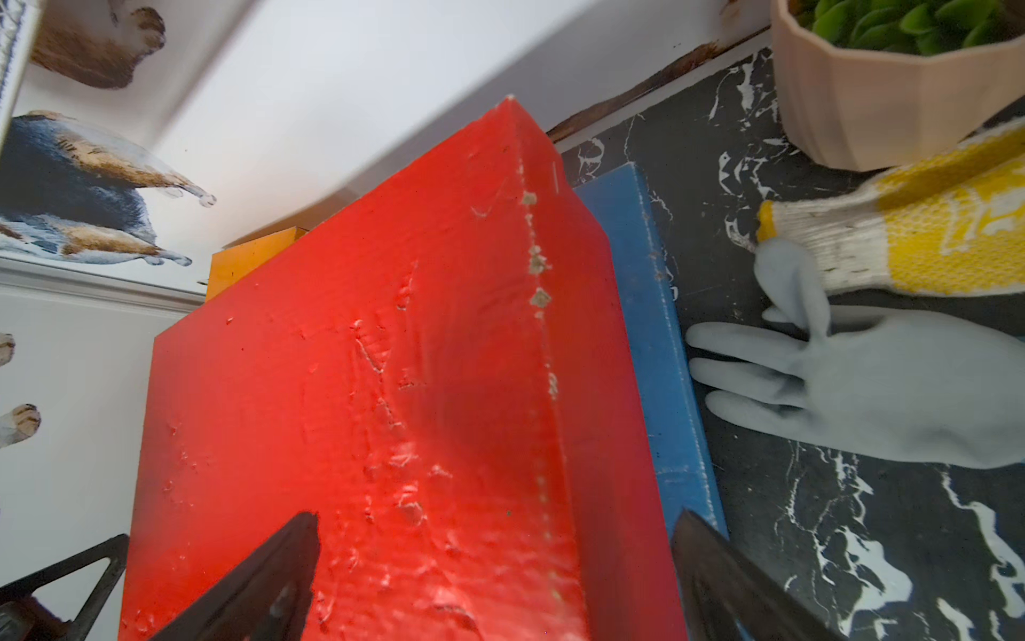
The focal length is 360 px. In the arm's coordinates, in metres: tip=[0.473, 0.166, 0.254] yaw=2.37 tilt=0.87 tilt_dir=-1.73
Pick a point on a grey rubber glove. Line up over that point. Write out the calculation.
Grey rubber glove: pixel (898, 383)
Going straight down, the gripper lands at: (506, 526)
Error right in the picture ≈ 0.131 m
Error up in the picture ≈ 0.043 m
Picture right, in the arm's axes = (cos(yaw), sin(yaw)) = (cos(2.37), sin(2.37)) = (-0.717, 0.697)
Picture up, in the arm's axes = (-sin(yaw), cos(yaw)) = (-0.697, -0.717)
Move = error right * picture right + error up * picture up = 0.131 * (-0.717, 0.697) + 0.043 * (-0.697, -0.717) = (-0.124, 0.060) m
Goal = tip + move = (0.473, 0.166) + (-0.124, 0.060) = (0.349, 0.226) m
Distance to move = sqrt((-0.124)^2 + 0.060^2) = 0.138 m
Already lined up (within 0.02 m)? 0.138 >= 0.02, so no
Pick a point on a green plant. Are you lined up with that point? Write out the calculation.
Green plant: pixel (913, 28)
Going straight down, the gripper lands at: (506, 526)
Error right in the picture ≈ 0.135 m
Error up in the picture ≈ 0.183 m
Picture right, in the arm's axes = (cos(yaw), sin(yaw)) = (cos(2.37), sin(2.37)) = (-0.717, 0.697)
Picture up, in the arm's axes = (-sin(yaw), cos(yaw)) = (-0.697, -0.717)
Move = error right * picture right + error up * picture up = 0.135 * (-0.717, 0.697) + 0.183 * (-0.697, -0.717) = (-0.224, -0.037) m
Goal = tip + move = (0.473, 0.166) + (-0.224, -0.037) = (0.249, 0.129) m
Distance to move = sqrt((-0.224)^2 + (-0.037)^2) = 0.227 m
Lined up (within 0.02 m)? 0.227 >= 0.02, so no
